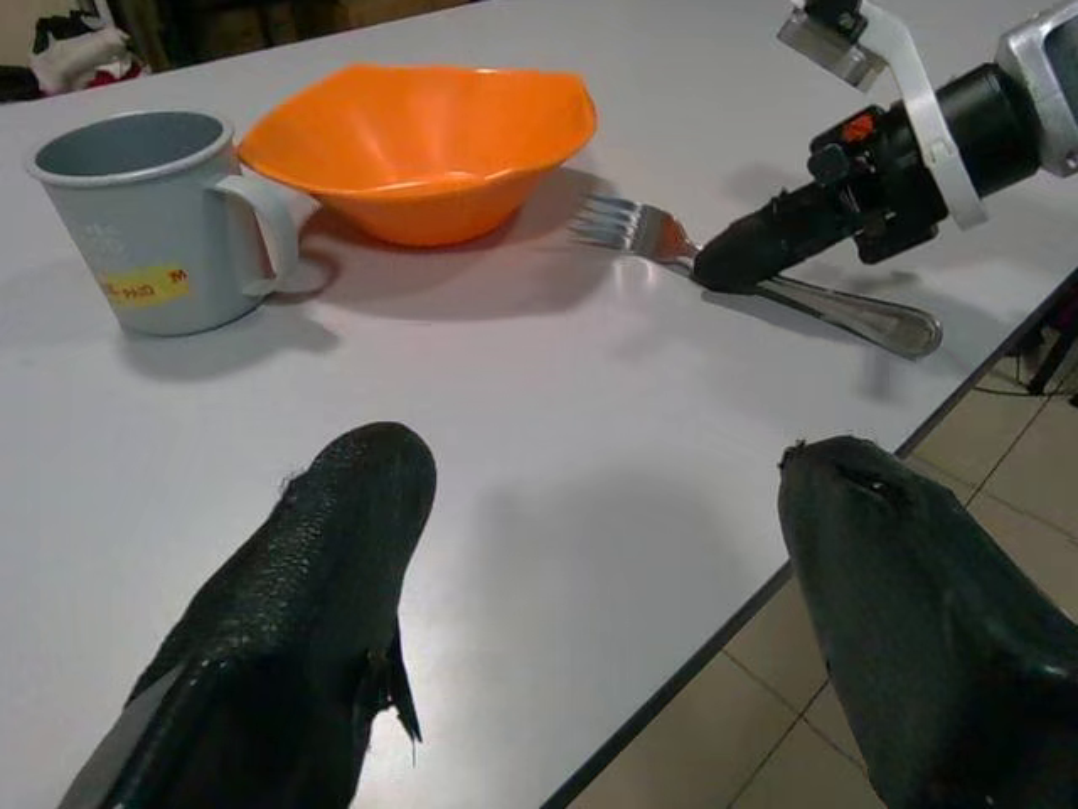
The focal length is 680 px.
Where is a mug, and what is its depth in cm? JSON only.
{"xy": [142, 218], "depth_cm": 26.3}
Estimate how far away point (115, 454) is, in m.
0.258
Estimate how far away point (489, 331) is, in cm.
31.2
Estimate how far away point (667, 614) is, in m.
0.208
